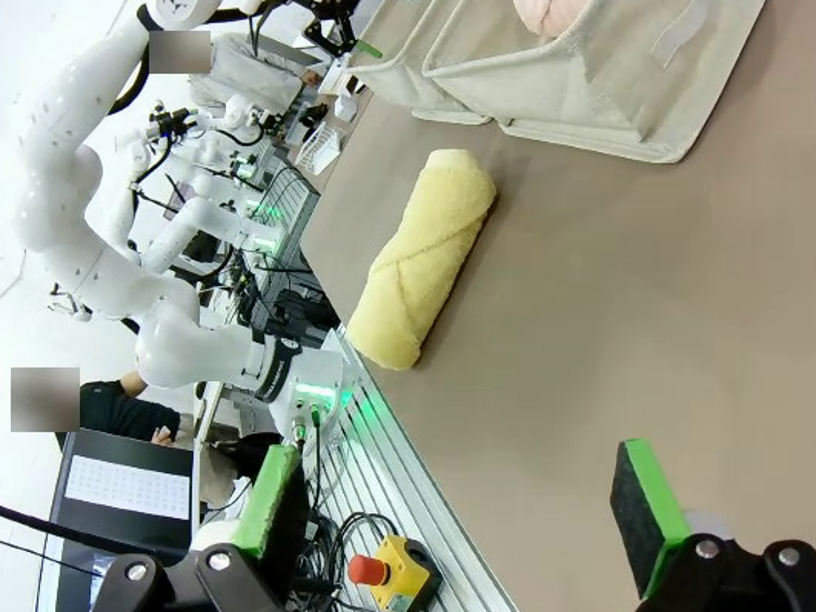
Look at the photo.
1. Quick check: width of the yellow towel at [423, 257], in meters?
Around 0.078 m across.
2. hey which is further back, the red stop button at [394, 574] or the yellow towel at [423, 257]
The red stop button, by depth.
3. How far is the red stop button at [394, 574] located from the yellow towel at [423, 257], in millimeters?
About 385 mm, straight-line.
